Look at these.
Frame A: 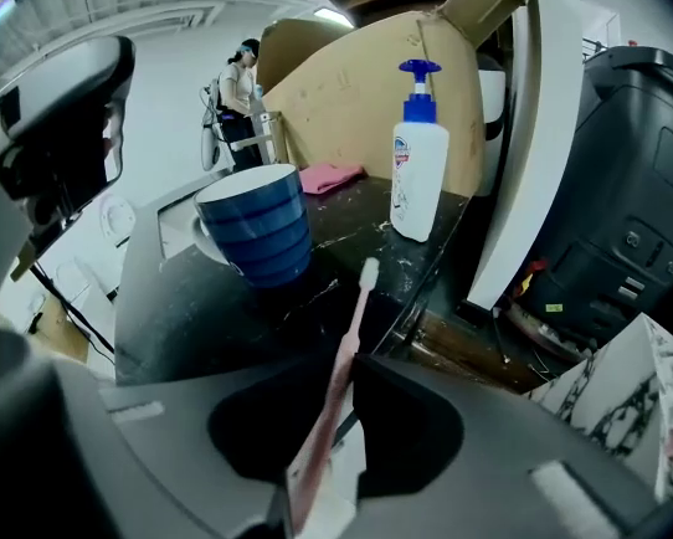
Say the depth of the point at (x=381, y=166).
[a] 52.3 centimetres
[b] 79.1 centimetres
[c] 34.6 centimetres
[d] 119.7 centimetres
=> c
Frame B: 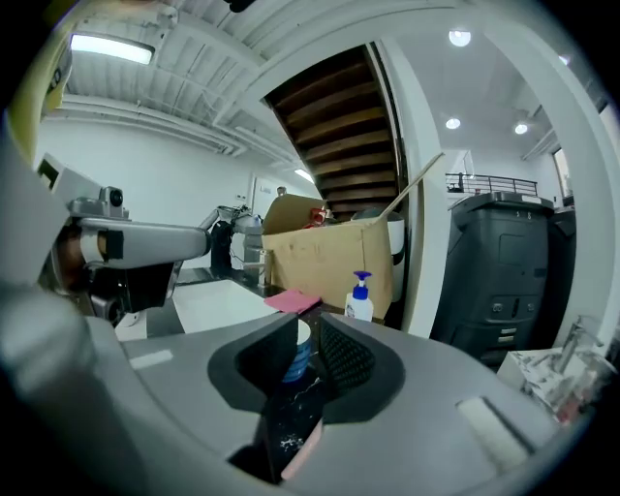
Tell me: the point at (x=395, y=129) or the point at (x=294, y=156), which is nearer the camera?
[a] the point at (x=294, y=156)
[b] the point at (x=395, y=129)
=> b
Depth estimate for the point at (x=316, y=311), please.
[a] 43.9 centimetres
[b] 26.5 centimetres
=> a
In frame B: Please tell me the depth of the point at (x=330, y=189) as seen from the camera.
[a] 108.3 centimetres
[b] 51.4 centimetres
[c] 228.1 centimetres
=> c
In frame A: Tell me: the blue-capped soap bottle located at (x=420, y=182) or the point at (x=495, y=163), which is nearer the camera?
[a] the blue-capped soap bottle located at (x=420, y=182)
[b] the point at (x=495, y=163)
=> a
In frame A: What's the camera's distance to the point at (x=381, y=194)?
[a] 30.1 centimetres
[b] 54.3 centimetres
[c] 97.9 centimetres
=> a
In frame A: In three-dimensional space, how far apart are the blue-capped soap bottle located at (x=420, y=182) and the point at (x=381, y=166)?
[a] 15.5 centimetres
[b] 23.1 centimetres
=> b
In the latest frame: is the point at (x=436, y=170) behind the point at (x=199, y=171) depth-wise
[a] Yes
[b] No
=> b
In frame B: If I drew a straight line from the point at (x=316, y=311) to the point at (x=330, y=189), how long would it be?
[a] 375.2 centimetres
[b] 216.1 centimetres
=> b
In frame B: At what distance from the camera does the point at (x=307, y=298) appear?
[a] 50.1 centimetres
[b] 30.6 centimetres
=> a
